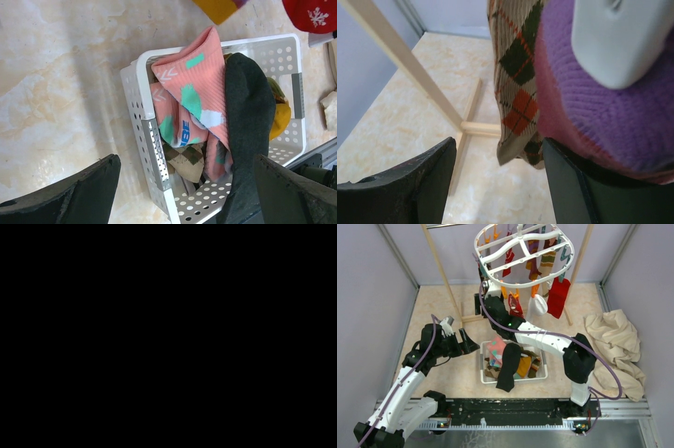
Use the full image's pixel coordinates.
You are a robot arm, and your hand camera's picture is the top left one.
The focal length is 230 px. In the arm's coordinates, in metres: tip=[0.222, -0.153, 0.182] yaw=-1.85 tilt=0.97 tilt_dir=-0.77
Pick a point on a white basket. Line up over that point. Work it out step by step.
White basket: pixel (142, 80)
Where the gripper would land: (107, 137)
Offset right in the image ≈ 0.010 m
Offset up in the image ≈ 0.061 m
Image right, in the arm's axes = (cos(yaw), sin(yaw)) = (cos(-1.85), sin(-1.85)) = (-0.276, -0.961)
Image up, in the arm's axes = (-sin(yaw), cos(yaw)) = (0.961, -0.276)
Move = offset right · image right + offset up · image up = 0.010 · (-0.276, -0.961) + 0.061 · (0.961, -0.276) = (0.056, -0.026) m
Target = tip + move = (0.222, -0.153) + (0.056, -0.026) = (0.278, -0.179) m
Distance to move = √(0.056² + (-0.026)²) = 0.062 m
Lined up already (within 0.02 m)? 0.062 ≥ 0.02, so no
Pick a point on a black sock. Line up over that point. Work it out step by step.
Black sock: pixel (247, 118)
Where the gripper would land: (107, 137)
Offset right in the image ≈ 0.150 m
Offset up in the image ≈ 0.025 m
Image right, in the arm's axes = (cos(yaw), sin(yaw)) = (cos(-1.85), sin(-1.85)) = (-0.276, -0.961)
Image up, in the arm's axes = (-sin(yaw), cos(yaw)) = (0.961, -0.276)
Move = offset right · image right + offset up · image up = 0.150 · (-0.276, -0.961) + 0.025 · (0.961, -0.276) = (-0.017, -0.151) m
Target = tip + move = (0.222, -0.153) + (-0.017, -0.151) = (0.205, -0.304) m
Distance to move = √((-0.017)² + (-0.151)²) = 0.152 m
Lined up already (within 0.02 m)? 0.152 ≥ 0.02, so no
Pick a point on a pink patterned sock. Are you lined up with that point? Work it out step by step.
Pink patterned sock: pixel (196, 86)
Where the gripper would land: (107, 137)
Offset right in the image ≈ 0.086 m
Offset up in the image ≈ 0.063 m
Image right, in the arm's axes = (cos(yaw), sin(yaw)) = (cos(-1.85), sin(-1.85)) = (-0.276, -0.961)
Image up, in the arm's axes = (-sin(yaw), cos(yaw)) = (0.961, -0.276)
Move = offset right · image right + offset up · image up = 0.086 · (-0.276, -0.961) + 0.063 · (0.961, -0.276) = (0.037, -0.100) m
Target = tip + move = (0.222, -0.153) + (0.037, -0.100) = (0.259, -0.253) m
Distance to move = √(0.037² + (-0.100)²) = 0.107 m
Lined up (within 0.02 m)? 0.107 ≥ 0.02, so no
